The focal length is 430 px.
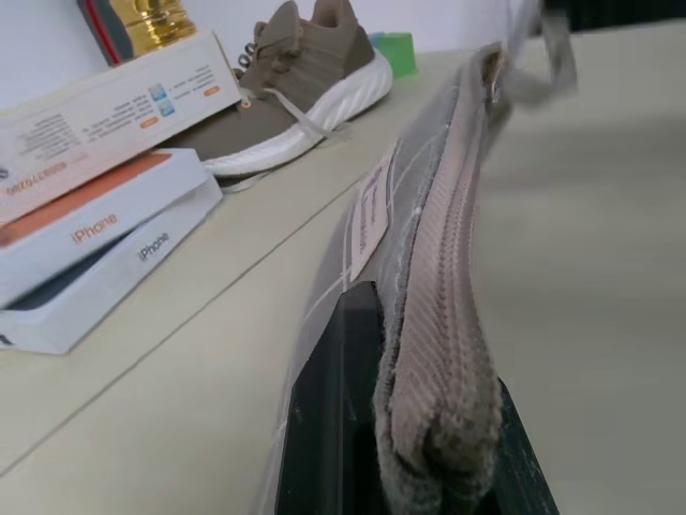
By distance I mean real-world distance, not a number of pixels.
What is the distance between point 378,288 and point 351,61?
41.1cm

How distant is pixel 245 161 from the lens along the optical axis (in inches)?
14.80

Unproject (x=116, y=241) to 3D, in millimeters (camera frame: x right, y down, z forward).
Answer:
(-154, -12, 285)

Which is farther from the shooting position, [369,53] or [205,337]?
[369,53]

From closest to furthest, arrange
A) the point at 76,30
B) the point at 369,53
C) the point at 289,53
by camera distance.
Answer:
the point at 289,53, the point at 369,53, the point at 76,30

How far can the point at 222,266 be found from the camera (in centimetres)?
27.7

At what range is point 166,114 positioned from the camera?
34.0cm

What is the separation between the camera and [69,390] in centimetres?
21.5

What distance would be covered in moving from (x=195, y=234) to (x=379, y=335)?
29.0cm

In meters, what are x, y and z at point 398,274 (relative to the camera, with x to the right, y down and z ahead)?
(0.009, 0.003, 0.073)

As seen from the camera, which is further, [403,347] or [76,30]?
[76,30]

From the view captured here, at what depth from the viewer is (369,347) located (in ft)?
0.215

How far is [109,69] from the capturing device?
1.039 ft

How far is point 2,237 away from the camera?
263 millimetres

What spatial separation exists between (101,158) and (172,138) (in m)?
0.065

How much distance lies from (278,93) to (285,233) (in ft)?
0.539

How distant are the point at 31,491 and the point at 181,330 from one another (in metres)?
0.091

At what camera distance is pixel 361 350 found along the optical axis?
0.065m

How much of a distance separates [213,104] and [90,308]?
0.200m

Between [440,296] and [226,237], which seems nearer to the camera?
[440,296]

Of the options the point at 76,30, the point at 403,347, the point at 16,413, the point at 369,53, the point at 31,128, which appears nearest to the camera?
the point at 403,347

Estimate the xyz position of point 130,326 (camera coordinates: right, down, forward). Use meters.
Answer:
(-0.126, 0.040, 0.247)

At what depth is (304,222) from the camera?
0.298 meters
